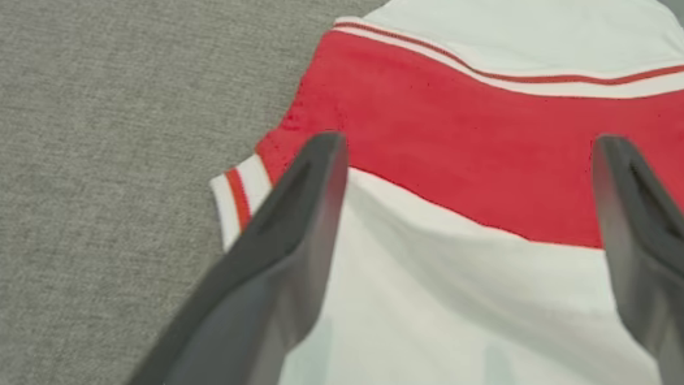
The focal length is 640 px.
At what distance from the camera does the spot at x=180, y=229 appear in cm? Number only. Answer: 18
At what distance from the camera does the spot at x=346, y=107 appear in cm? Number only. Answer: 20
At what distance from the camera does the spot at x=384, y=234 appear in cm? Number only. Answer: 18
At what distance from the camera does the spot at x=533, y=294 appear in cm? Number only. Answer: 17
At what distance from the camera does the spot at x=445, y=198 appear in cm? Number only. Answer: 19
At what distance from the camera does the spot at x=115, y=69 appear in cm? Number only. Answer: 21
